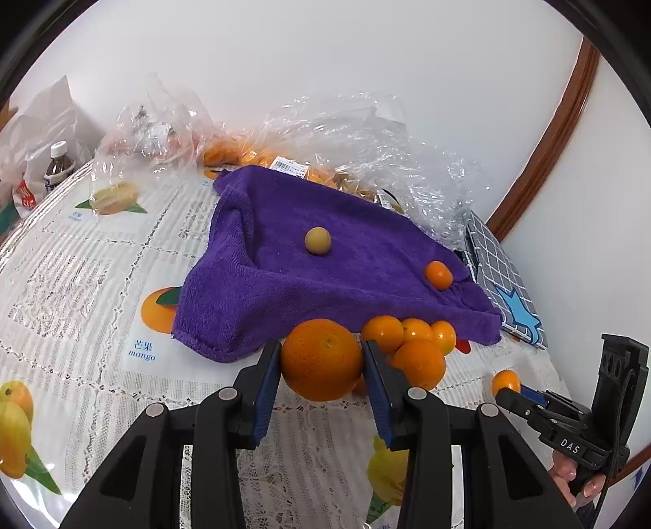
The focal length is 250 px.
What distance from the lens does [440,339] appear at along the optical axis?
0.207m

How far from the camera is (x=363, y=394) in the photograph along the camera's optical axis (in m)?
0.158

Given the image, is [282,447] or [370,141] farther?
[370,141]

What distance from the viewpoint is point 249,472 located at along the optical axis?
0.309 ft

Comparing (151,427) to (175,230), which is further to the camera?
(175,230)

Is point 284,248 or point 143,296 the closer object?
point 143,296

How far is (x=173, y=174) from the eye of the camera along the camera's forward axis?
9.88 inches

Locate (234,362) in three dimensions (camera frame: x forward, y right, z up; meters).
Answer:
(0.138, -0.052, -0.048)

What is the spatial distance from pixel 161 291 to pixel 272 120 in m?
0.356

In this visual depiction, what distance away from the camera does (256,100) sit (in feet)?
1.151

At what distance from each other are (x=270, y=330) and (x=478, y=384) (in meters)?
0.222

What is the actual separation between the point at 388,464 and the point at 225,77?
550 millimetres

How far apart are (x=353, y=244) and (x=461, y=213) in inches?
9.97

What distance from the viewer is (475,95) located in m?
0.370

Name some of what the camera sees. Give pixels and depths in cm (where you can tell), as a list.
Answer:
- bottle (59, 165)
- purple towel (325, 265): 24.6 cm

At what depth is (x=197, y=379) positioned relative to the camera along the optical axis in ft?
0.392

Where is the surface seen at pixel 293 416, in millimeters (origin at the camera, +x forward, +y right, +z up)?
(129, -16, -77)

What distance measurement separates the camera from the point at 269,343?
4.38 inches
